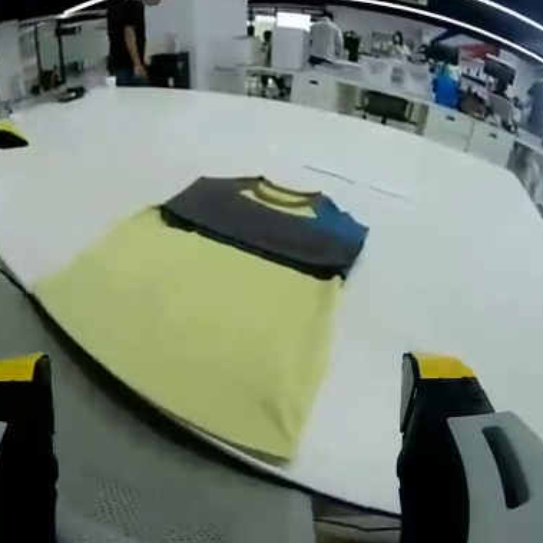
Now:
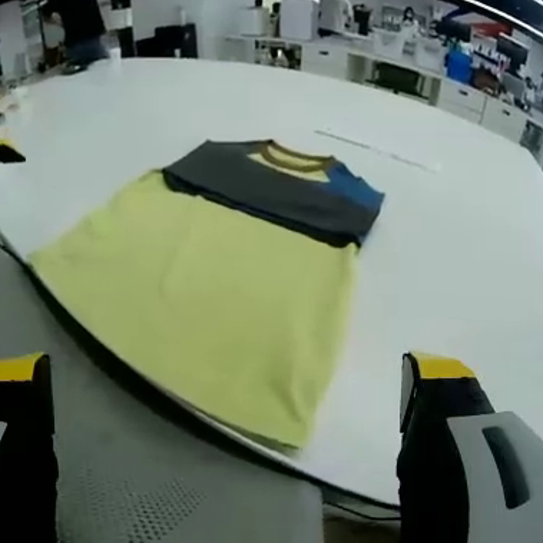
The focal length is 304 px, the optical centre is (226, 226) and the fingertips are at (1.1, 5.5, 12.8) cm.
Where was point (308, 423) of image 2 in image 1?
[296, 438]
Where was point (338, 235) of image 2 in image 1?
[324, 268]
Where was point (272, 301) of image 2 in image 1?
[262, 330]
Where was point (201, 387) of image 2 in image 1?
[194, 404]
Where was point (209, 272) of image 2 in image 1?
[204, 303]
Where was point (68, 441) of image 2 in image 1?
[68, 451]
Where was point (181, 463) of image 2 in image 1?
[175, 473]
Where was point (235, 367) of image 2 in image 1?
[227, 388]
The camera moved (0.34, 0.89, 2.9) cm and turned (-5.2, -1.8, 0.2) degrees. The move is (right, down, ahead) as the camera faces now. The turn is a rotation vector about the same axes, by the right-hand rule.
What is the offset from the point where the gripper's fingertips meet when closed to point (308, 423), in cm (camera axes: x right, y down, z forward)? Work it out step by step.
Match in image 1: (296, 438)
Lens distortion: too large to triangulate
Depth ≈ 19.6 cm
Right of the camera ≈ 6.4 cm
Down from the camera ≈ 15.6 cm
From the fingertips = (right, down, depth) - fingertips = (6.4, 15.6, 19.6) - (1.1, 5.5, 12.8) = (5.3, 10.1, 6.8) cm
Would the fingertips close on that exact spot? no
